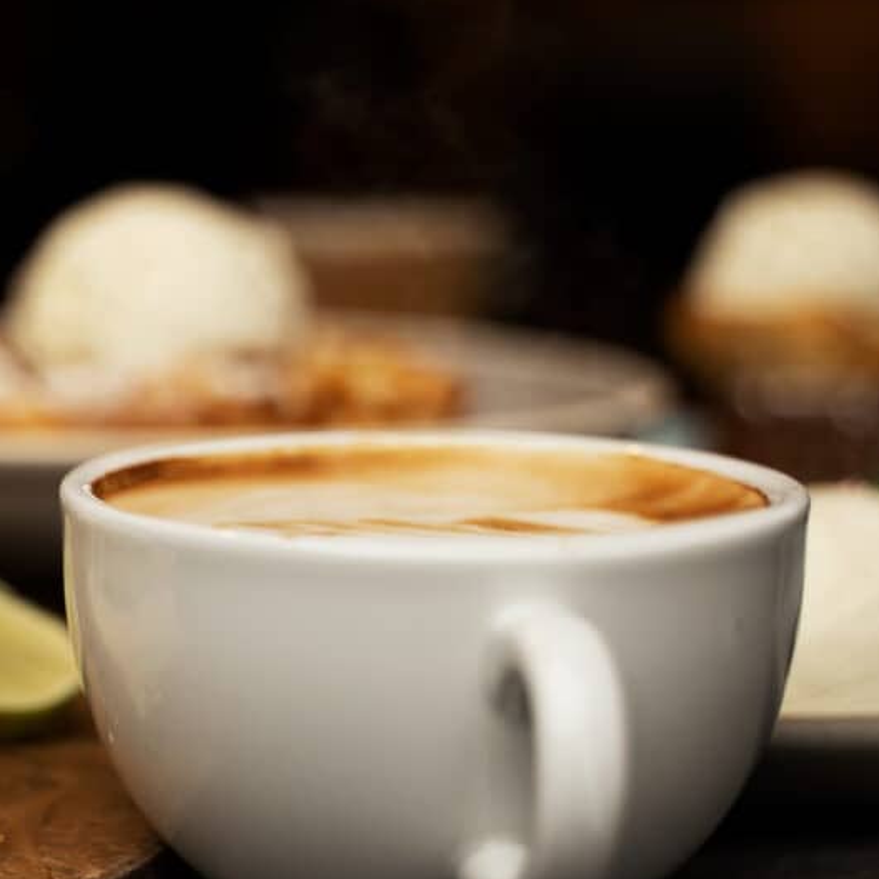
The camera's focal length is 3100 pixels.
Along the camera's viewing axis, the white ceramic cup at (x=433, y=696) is forty-three centimetres out.
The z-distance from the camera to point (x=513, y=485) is fifty-one centimetres.
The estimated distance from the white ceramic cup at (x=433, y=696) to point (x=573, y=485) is nine centimetres.
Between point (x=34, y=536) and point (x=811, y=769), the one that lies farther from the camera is point (x=34, y=536).
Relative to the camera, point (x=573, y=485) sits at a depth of fifty-one centimetres.
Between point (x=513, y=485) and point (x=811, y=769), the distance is seven centimetres.
